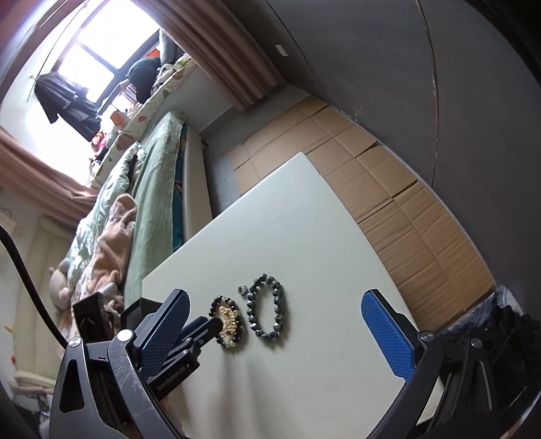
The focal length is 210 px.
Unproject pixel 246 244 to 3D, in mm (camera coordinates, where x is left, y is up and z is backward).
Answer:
(36, -16, -279)

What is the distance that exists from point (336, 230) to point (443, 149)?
0.456 m

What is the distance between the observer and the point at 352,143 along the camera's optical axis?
803 millimetres

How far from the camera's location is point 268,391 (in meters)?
0.178

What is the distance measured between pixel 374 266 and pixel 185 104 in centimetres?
172.2

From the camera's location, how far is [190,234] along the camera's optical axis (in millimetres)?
705

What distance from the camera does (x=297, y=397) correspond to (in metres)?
0.161

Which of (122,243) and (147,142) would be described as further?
(147,142)

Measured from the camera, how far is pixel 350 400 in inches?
5.27

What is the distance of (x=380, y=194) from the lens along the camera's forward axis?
65.3 centimetres

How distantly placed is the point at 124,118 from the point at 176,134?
79.7 cm

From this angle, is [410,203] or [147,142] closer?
[410,203]

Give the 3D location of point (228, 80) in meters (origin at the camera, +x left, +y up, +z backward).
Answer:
(0.317, 1.065, -1.152)

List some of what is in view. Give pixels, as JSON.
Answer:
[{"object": "blue-grey bracelet", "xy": [252, 304]}, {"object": "brooch", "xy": [227, 321]}]

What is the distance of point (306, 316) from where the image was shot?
197 mm

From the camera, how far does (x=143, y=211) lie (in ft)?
1.950

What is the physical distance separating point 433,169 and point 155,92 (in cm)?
179.7

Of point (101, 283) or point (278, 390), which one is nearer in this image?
point (278, 390)
